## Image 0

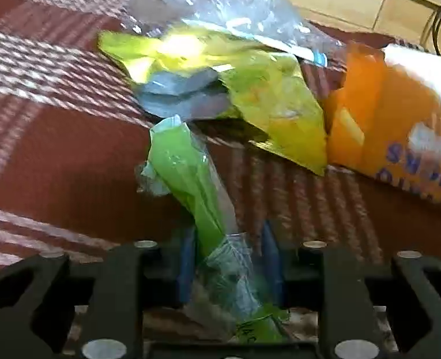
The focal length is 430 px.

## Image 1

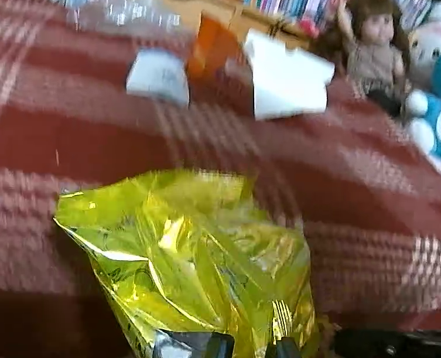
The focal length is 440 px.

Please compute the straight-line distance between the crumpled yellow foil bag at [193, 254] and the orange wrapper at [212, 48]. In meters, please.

0.329 m.

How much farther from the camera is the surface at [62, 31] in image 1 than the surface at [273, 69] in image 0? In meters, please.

0.261 m.

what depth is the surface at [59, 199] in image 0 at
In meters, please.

0.197 m.

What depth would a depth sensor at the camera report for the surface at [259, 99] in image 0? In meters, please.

0.204 m.

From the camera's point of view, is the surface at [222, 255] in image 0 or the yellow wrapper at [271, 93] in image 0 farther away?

The yellow wrapper at [271, 93] in image 0.

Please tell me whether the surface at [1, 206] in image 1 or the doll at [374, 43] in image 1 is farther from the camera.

The doll at [374, 43] in image 1.

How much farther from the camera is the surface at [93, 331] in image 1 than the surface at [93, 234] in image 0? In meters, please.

0.095 m.

